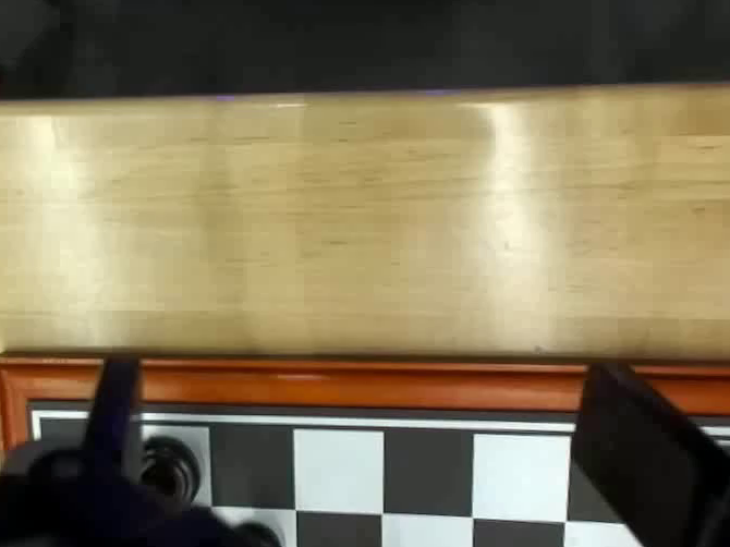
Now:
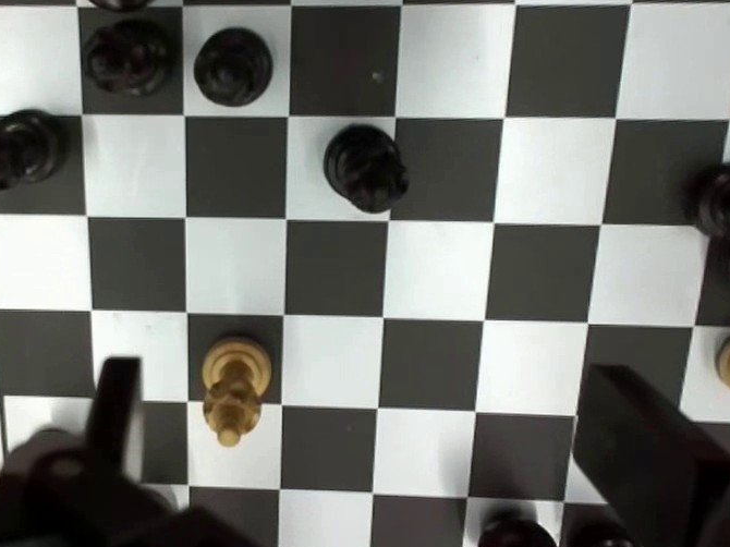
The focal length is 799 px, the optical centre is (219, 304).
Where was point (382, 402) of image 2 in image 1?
out of view
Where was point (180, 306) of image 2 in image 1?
out of view
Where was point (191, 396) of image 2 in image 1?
out of view
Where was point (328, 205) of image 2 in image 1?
out of view
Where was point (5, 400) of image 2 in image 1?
out of view
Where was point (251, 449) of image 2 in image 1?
out of view
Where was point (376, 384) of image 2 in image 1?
out of view
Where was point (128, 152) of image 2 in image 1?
out of view
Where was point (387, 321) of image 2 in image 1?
out of view
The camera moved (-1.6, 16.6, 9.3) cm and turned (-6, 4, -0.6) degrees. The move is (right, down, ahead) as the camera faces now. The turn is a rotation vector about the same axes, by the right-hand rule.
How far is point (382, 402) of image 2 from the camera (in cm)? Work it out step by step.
Match in image 1: out of view, so can't triangulate
Estimated depth: about 33.2 cm
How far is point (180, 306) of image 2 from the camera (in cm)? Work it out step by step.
Match in image 1: out of view, so can't triangulate
Estimated depth: about 32.8 cm
